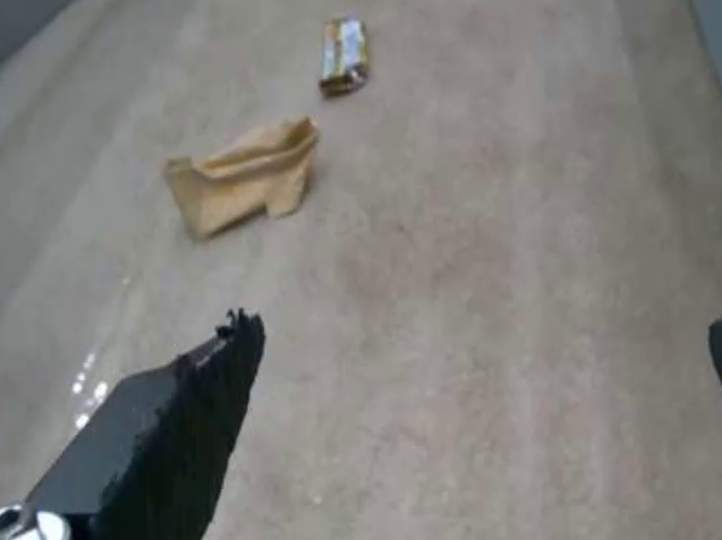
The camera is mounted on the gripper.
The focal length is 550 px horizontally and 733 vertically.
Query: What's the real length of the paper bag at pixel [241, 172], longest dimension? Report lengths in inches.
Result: 6.6
